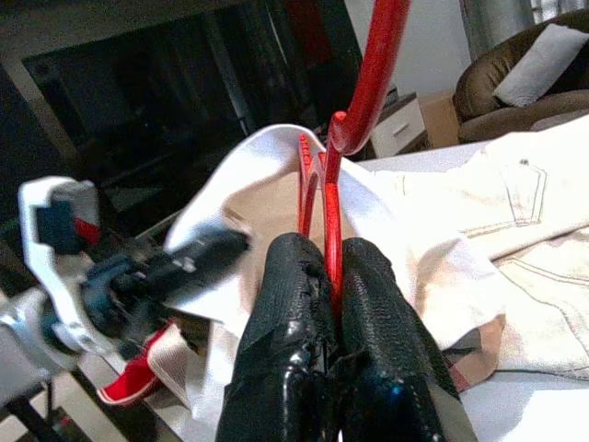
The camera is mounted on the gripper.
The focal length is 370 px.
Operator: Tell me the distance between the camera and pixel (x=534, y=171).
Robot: The depth at pixel (x=534, y=171) is 41.8 cm.
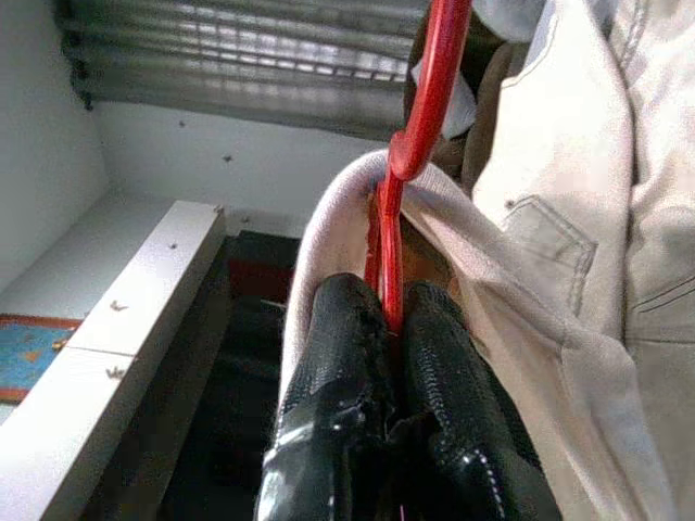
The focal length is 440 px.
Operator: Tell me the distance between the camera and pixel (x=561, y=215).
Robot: The depth at pixel (x=561, y=215) is 34.3 cm.
